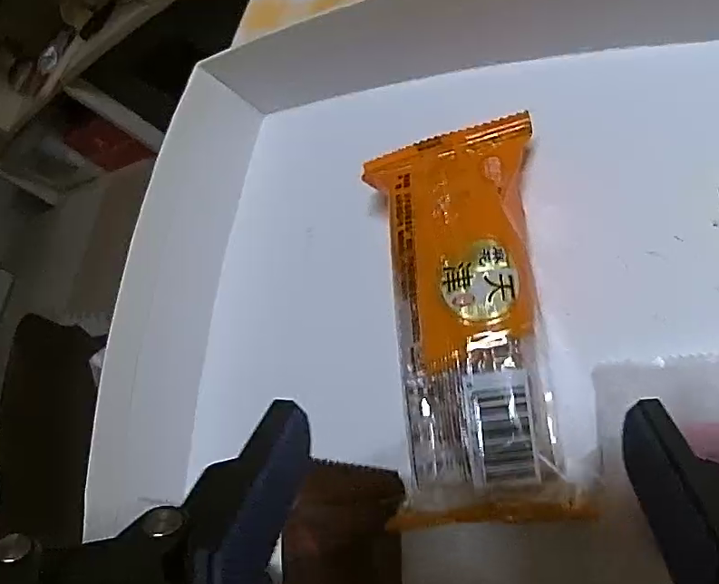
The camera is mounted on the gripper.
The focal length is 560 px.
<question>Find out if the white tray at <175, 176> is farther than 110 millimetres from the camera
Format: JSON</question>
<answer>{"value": true}</answer>
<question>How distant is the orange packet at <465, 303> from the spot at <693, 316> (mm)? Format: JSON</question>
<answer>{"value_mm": 68}</answer>
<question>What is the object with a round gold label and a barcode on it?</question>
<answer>A plastic snack wrapper</answer>
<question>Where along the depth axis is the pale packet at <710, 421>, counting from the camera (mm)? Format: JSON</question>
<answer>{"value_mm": 130}</answer>
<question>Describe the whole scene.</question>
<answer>An orange and clear plastic packet with Chinese writing lies in a white open box, with a dark brown wrapped item and a pale translucent packet near the bottom. Two dark gripper fingers reach in from the lower edge. Beyond the box on the left is a dim, cluttered area with what look like shelves.</answer>
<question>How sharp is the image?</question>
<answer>Somewhat soft and grainy</answer>
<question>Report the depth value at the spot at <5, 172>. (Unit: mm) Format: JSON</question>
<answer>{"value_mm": 1262}</answer>
